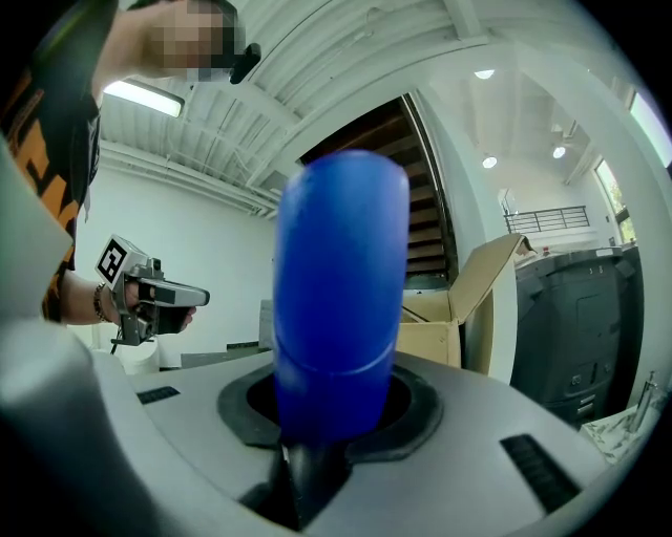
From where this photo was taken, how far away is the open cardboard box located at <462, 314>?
1.1 feet
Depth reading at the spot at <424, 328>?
1.2 feet
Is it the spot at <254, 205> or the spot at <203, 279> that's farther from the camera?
the spot at <254, 205>
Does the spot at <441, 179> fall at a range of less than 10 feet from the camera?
yes
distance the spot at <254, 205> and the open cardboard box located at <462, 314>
9.0 feet
